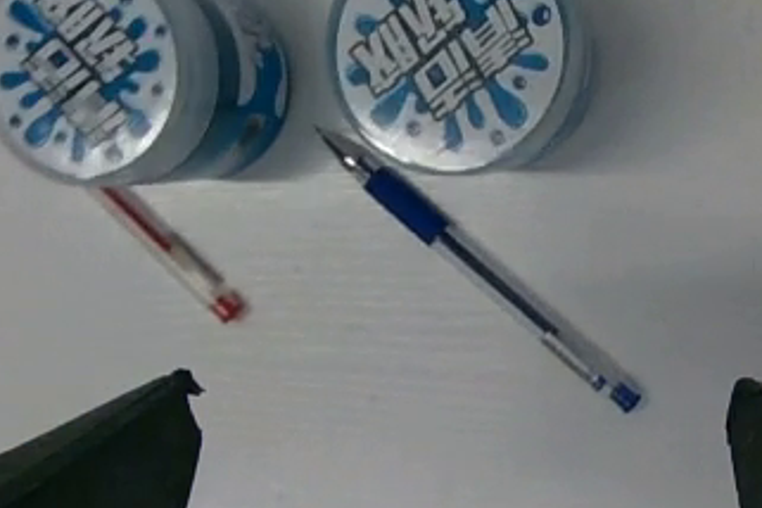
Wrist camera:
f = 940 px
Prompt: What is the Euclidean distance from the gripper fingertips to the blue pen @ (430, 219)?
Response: 15.7 cm.

